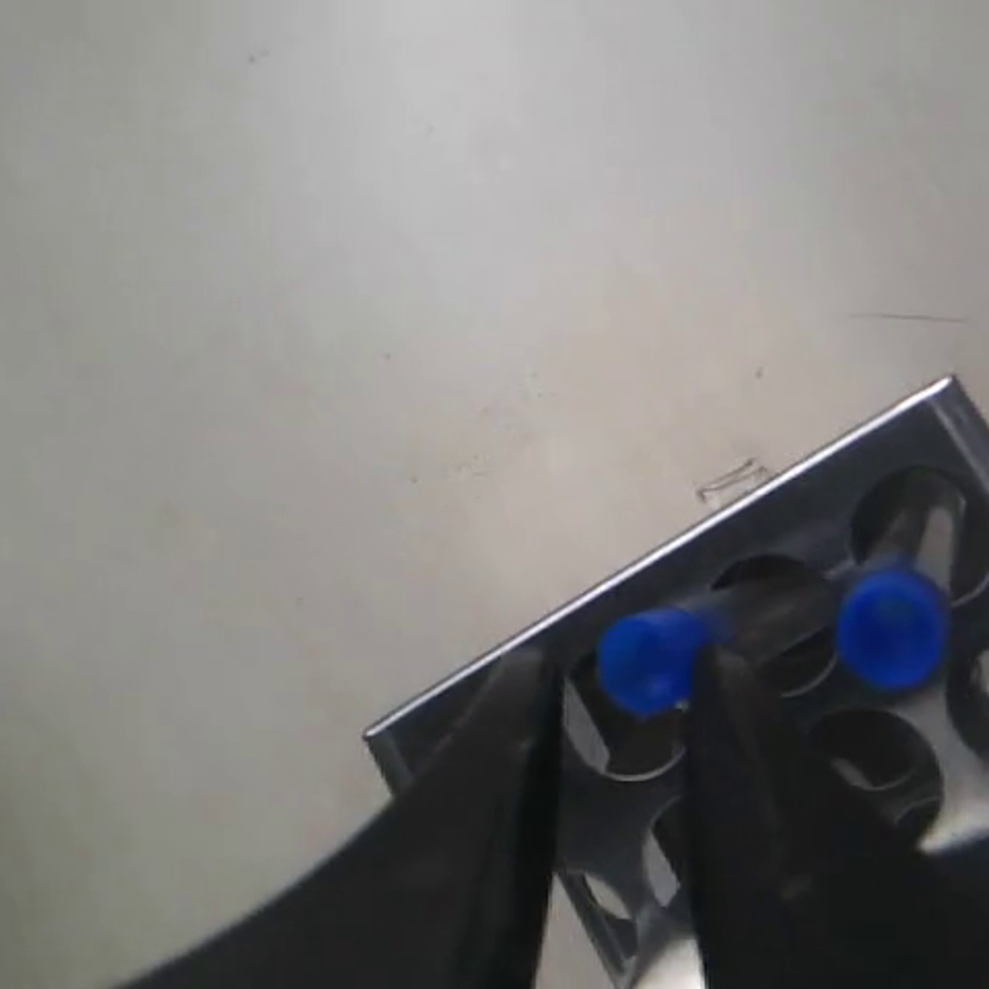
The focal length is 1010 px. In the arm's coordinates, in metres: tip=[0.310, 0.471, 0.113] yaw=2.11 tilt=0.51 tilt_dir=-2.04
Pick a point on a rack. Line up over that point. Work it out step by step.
Rack: at (860, 458)
Where the gripper would land: (627, 721)
Offset right in the picture ≈ 0.026 m
Offset up in the picture ≈ 0.033 m
Picture right, in the arm's axes = (cos(yaw), sin(yaw)) = (cos(2.11), sin(2.11)) = (-0.513, 0.858)
Picture up, in the arm's axes = (-sin(yaw), cos(yaw)) = (-0.858, -0.513)
Move = offset right * picture right + offset up * picture up = 0.026 * (-0.513, 0.858) + 0.033 * (-0.858, -0.513) = (-0.042, 0.005) m
Target = tip + move = (0.310, 0.471) + (-0.042, 0.005) = (0.268, 0.476) m
Distance to move = sqrt((-0.042)^2 + 0.005^2) = 0.042 m
Lined up before the move (within 0.02 m)? 0.042 >= 0.02, so no
